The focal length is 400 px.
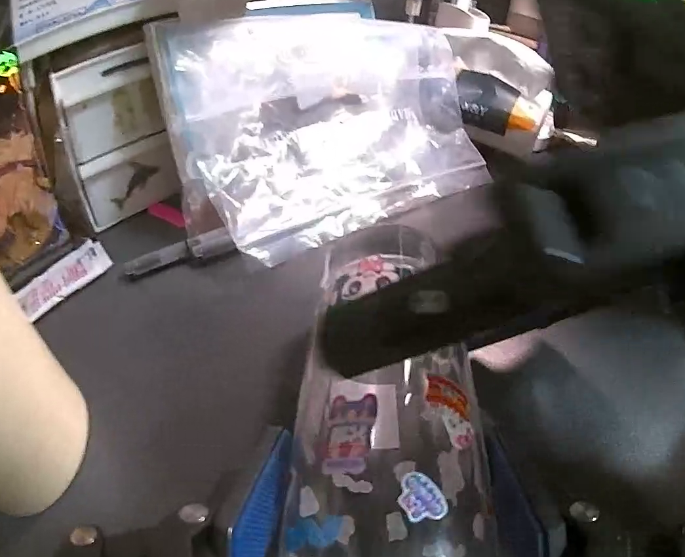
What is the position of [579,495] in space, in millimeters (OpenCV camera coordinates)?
(97, 88, 127)

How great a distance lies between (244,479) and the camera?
3.39 inches

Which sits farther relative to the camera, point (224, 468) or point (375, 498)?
point (224, 468)

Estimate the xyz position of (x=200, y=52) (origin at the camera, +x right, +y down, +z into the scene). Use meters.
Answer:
(-0.089, -0.138, 0.205)

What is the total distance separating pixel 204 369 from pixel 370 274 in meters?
0.093

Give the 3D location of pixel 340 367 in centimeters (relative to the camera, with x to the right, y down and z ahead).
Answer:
(-0.1, 2.3, 10.2)

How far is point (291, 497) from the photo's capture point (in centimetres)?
9.1

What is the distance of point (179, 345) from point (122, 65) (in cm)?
18.3

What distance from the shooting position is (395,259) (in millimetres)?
141

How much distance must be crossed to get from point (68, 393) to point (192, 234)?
12.5cm

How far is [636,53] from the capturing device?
0.231ft

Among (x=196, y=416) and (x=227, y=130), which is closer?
(x=196, y=416)

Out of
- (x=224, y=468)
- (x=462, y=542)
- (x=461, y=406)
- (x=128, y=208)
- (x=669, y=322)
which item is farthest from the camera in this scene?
(x=128, y=208)

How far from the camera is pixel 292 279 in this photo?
220 millimetres

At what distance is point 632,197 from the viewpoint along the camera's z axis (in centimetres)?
5.0

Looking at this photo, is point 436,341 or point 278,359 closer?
point 436,341

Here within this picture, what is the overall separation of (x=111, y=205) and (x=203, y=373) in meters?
0.163

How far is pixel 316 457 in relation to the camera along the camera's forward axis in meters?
0.093

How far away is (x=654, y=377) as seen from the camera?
171 mm

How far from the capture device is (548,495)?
0.235 ft

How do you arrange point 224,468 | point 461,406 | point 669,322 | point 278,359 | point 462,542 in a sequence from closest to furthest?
point 462,542 < point 461,406 < point 224,468 < point 278,359 < point 669,322

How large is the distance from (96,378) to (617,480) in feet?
0.816
